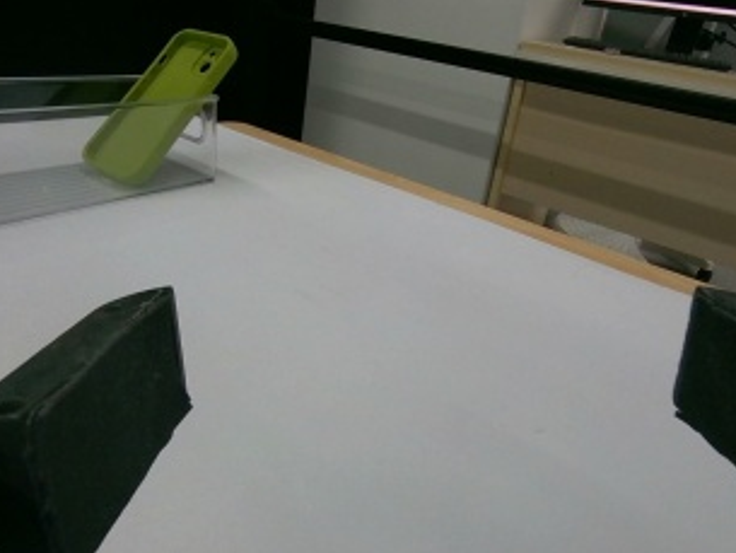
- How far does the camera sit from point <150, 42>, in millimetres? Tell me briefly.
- The camera sees point <150, 42> at a depth of 1308 mm.
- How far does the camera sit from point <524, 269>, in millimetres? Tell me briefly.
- The camera sees point <524, 269> at a depth of 387 mm.
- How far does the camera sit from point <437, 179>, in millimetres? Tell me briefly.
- The camera sees point <437, 179> at a depth of 1635 mm.
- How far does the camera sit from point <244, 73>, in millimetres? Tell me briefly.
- The camera sees point <244, 73> at a depth of 1539 mm.
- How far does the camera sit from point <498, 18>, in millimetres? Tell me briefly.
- The camera sees point <498, 18> at a depth of 1361 mm.
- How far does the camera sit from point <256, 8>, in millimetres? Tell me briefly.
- The camera sees point <256, 8> at a depth of 1481 mm.
